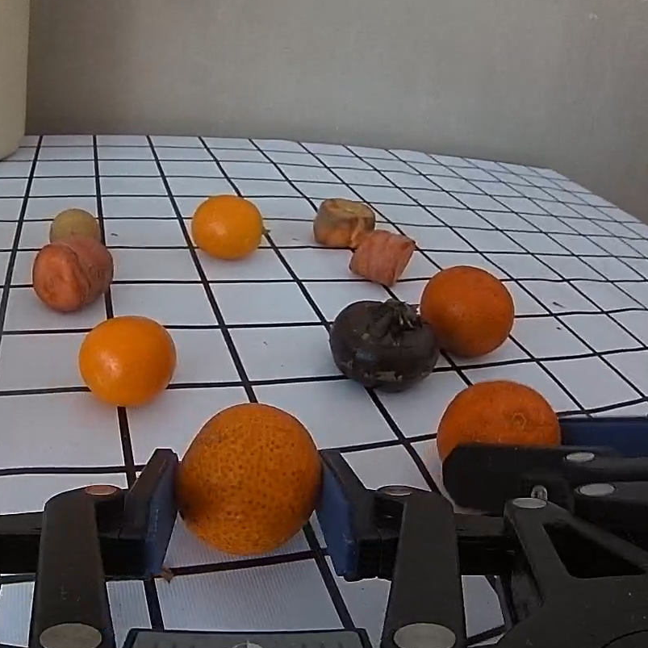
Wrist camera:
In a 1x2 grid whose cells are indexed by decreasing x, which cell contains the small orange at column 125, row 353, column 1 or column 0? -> column 1
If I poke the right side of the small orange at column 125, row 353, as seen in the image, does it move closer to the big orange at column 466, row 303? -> no
